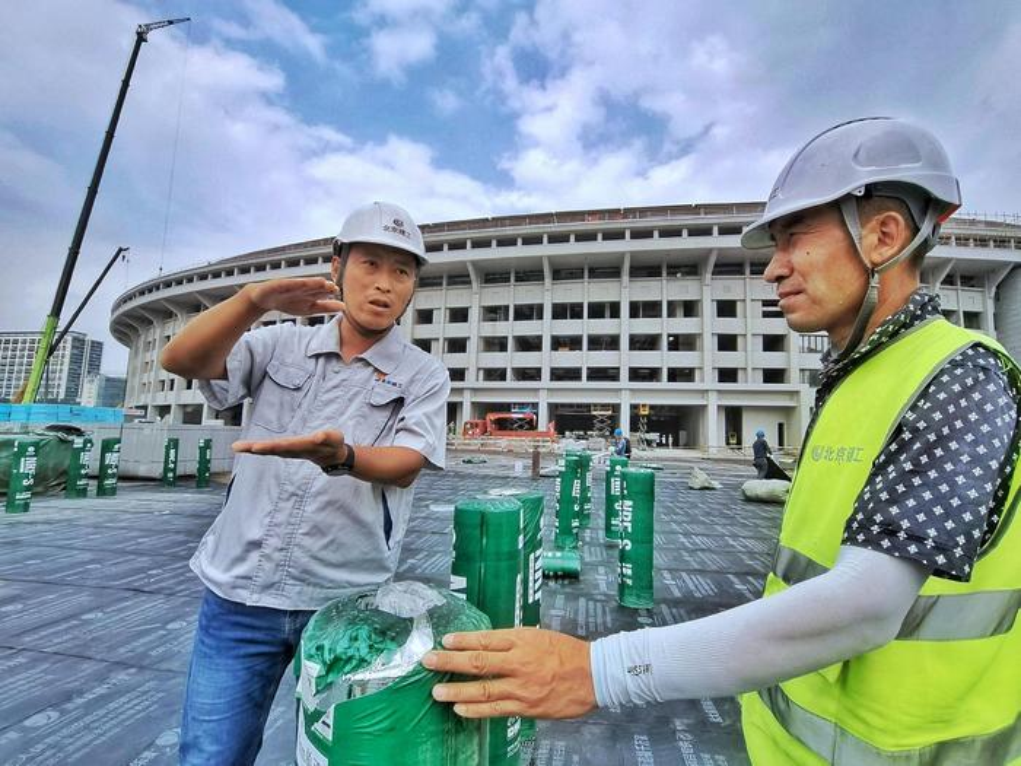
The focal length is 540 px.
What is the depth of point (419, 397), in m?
1.70
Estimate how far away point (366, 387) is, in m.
1.71
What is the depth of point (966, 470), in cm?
112.0
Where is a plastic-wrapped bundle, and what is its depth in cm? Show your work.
Position in the image: (636, 539)
Opposite edges: (633, 607), (638, 469)
Span in pixels = sqrt((638 - 633)^2 + (607 - 469)^2) = 138 px
Actual span: about 101.9 cm
Distance from the camera = focal length * actual span / span in pixels = 540 * 101.9 / 138 = 398.7 cm
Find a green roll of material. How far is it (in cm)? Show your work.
Position in the image: (533, 574)
Opposite edges: (527, 737), (533, 492)
Span in pixels = sqrt((533 - 527)^2 + (737 - 492)^2) = 245 px
Actual span: about 86.5 cm
Distance from the camera = focal length * actual span / span in pixels = 540 * 86.5 / 245 = 190.7 cm
